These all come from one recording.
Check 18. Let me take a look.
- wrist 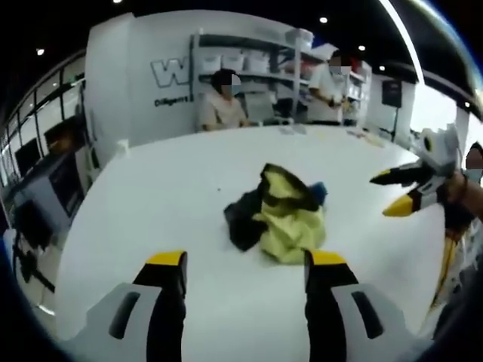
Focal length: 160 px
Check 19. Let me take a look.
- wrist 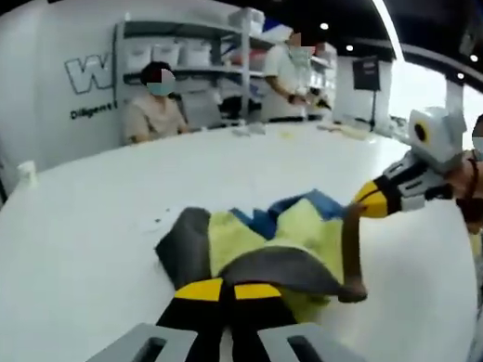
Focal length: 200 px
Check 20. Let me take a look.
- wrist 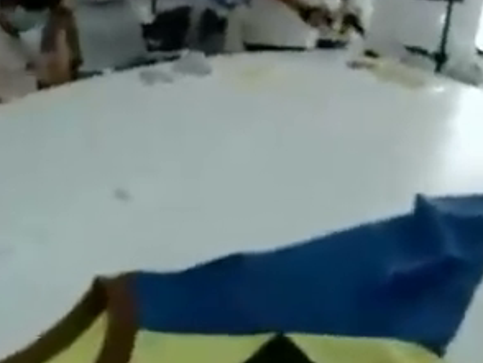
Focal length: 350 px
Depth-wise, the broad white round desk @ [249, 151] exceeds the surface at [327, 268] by 18.8 cm.
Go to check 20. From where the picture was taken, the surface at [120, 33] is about 184.6 cm away.
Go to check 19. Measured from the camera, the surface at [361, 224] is 32.5 cm away.
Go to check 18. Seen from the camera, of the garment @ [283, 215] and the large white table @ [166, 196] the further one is the large white table.
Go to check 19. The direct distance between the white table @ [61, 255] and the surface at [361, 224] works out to 53.5 cm.
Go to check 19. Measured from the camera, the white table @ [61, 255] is 19.8 cm away.
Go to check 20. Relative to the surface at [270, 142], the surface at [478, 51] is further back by 233.0 cm.
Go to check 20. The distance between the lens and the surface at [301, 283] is 23.2 cm.
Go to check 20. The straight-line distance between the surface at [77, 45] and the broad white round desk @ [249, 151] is 166.4 cm.
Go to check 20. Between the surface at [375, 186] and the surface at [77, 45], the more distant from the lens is the surface at [77, 45].
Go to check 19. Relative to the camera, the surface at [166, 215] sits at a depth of 32.7 cm.
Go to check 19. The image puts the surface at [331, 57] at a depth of 379.5 cm.
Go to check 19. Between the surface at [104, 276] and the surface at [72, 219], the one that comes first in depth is the surface at [104, 276].
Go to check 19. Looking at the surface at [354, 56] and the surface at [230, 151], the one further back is the surface at [354, 56].
